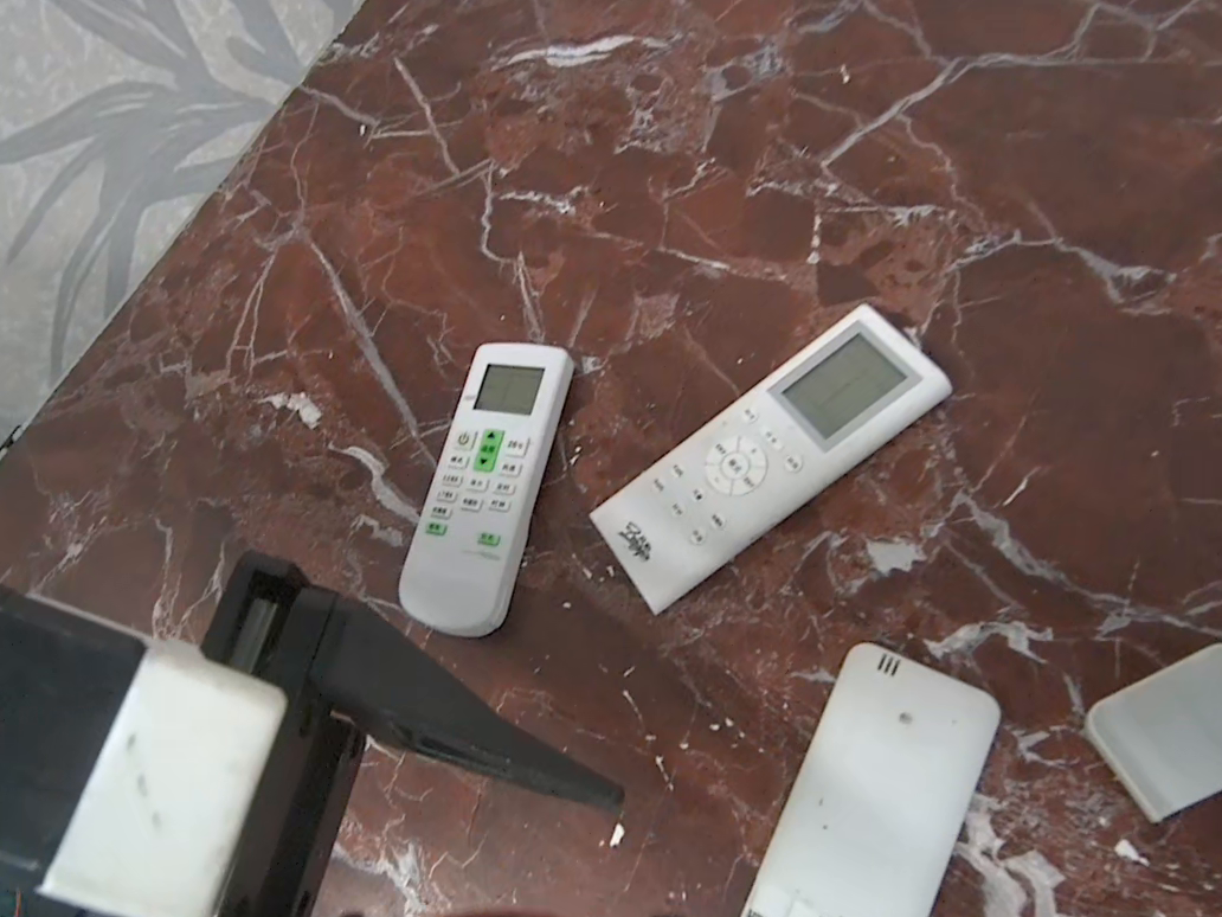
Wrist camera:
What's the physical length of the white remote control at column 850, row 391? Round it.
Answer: roughly 0.15m
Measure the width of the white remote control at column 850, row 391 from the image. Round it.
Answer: roughly 0.05m
